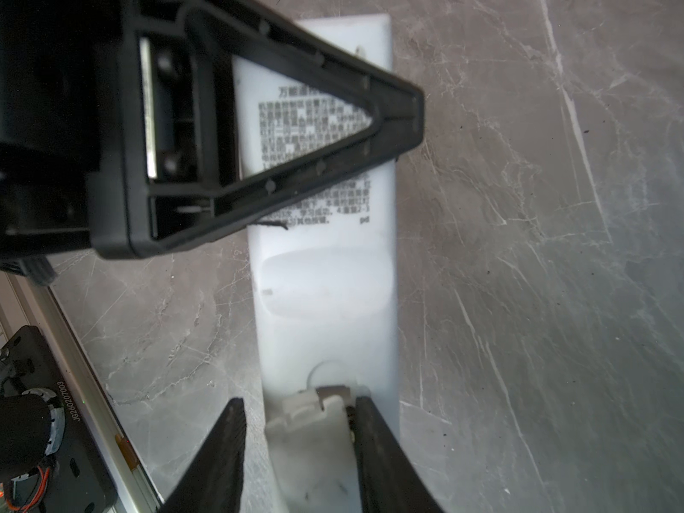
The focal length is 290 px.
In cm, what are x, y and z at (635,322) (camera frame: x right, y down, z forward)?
(19.8, 4.2, 22.8)

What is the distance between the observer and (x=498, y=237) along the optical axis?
9.86 inches

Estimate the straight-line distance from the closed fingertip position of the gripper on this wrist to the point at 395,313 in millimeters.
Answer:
43

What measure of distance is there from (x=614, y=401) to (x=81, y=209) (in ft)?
0.99

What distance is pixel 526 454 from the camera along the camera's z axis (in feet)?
0.70

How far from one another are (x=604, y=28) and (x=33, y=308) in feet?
2.07

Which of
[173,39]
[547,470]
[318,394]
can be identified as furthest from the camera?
[547,470]

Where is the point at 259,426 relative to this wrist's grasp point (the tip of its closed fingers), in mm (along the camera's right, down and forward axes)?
(-54, 81, 136)

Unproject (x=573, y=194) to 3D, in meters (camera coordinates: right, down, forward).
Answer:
(0.180, -0.047, 0.254)

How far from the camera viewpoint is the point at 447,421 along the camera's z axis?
0.22m

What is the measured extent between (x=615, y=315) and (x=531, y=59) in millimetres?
218

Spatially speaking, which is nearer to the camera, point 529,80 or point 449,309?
point 449,309

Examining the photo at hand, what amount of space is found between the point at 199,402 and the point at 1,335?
263 mm

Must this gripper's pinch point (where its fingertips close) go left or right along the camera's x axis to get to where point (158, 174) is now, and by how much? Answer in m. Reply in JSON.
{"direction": "left", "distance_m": 0.028}

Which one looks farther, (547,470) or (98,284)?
(98,284)

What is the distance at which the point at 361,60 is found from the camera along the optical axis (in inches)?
3.03

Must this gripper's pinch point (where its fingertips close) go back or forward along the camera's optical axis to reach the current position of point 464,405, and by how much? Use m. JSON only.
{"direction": "forward", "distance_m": 0.128}

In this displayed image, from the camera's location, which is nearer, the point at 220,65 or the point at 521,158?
the point at 220,65

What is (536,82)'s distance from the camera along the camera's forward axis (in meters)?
0.28

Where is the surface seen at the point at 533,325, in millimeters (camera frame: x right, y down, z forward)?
(137, 47, 232)

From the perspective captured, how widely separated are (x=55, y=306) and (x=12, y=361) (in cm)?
5.9

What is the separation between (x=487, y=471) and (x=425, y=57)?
338 millimetres

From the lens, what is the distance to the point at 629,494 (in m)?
0.20

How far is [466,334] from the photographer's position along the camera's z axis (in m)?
0.23

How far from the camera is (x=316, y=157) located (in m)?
0.08

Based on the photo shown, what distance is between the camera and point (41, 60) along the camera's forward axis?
0.144ft

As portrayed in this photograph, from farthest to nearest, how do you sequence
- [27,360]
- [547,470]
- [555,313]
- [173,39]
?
[27,360], [555,313], [547,470], [173,39]
